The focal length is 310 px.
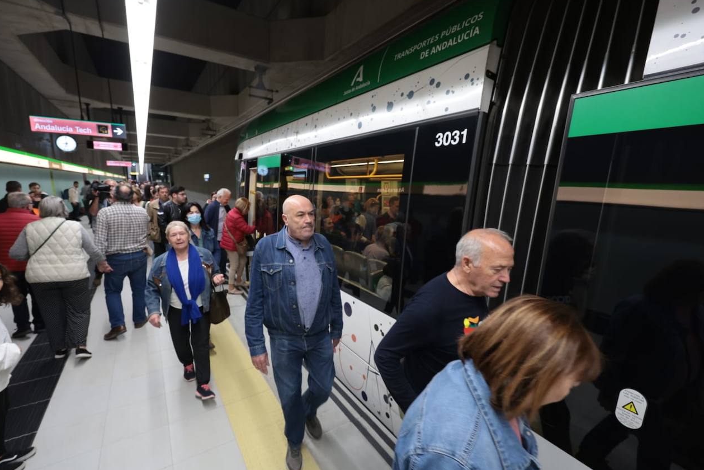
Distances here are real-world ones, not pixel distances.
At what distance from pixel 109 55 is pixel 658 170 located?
520 inches

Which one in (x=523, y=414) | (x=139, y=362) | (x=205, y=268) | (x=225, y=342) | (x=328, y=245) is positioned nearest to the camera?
(x=523, y=414)

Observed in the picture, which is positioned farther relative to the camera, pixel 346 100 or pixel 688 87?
pixel 346 100

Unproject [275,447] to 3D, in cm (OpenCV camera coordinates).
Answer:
(-59, 163, 231)

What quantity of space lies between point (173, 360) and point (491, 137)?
12.2ft

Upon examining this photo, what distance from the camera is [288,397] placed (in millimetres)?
2018

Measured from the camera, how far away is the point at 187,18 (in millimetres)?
3970

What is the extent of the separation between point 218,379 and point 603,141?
3515mm

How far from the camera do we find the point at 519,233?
1.52 metres

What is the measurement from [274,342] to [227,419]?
45.5 inches

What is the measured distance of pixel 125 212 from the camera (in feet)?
11.4

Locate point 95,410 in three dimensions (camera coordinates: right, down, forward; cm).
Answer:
(-220, 150, 251)

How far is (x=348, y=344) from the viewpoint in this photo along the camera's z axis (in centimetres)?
274

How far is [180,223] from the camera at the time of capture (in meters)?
2.50

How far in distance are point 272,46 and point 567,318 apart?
4.75 metres

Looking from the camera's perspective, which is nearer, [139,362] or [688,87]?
[688,87]

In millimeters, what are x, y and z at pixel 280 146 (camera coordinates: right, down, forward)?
(-1043, -1264, 4397)

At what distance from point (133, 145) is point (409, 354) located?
24.1 metres

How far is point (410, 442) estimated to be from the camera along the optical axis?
722 mm

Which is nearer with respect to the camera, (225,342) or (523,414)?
(523,414)

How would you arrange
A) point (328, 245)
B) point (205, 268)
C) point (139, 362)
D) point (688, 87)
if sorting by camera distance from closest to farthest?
point (688, 87) < point (328, 245) < point (205, 268) < point (139, 362)

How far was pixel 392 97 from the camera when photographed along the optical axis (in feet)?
7.62

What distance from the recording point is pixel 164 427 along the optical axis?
2.40 m
